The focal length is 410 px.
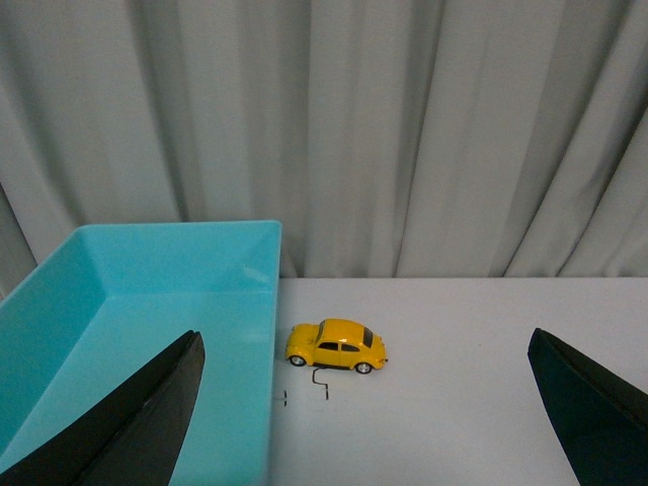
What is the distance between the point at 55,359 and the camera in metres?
0.415

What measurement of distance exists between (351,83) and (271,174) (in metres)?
0.137

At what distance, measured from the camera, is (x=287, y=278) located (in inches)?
22.13

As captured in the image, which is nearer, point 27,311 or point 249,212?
point 27,311

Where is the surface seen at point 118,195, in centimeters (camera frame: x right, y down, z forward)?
(-24.4, -6.3, 47.8)

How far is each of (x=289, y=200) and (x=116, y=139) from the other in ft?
0.663

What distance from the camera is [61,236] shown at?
51.4 cm

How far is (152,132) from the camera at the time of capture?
430 millimetres

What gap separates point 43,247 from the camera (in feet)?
1.737

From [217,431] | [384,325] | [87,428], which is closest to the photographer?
[87,428]

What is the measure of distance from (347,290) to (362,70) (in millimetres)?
273

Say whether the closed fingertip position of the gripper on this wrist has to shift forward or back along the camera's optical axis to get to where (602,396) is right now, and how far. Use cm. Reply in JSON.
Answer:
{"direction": "back", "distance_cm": 2.6}

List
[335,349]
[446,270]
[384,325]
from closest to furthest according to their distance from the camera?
[335,349]
[384,325]
[446,270]

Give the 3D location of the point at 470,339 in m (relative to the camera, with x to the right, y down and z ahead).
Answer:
(0.171, 0.106, 0.471)

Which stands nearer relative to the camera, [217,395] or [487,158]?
[217,395]

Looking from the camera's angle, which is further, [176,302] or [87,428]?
[176,302]

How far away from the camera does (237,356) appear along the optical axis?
1.433ft

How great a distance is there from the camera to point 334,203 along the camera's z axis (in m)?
0.489

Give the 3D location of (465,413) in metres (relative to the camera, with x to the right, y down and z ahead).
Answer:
(0.136, 0.158, 0.386)

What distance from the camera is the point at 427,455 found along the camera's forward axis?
35.1 cm

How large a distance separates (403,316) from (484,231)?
0.498ft

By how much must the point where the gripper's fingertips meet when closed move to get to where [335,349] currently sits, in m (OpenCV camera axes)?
(0.003, 0.081, 0.307)

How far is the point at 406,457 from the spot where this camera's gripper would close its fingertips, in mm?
300

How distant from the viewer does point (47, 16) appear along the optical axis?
380 millimetres

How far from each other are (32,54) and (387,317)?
0.472 meters

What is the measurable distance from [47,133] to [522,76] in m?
0.509

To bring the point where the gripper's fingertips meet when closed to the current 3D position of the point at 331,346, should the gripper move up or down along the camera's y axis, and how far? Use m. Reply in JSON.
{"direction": "down", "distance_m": 0.078}
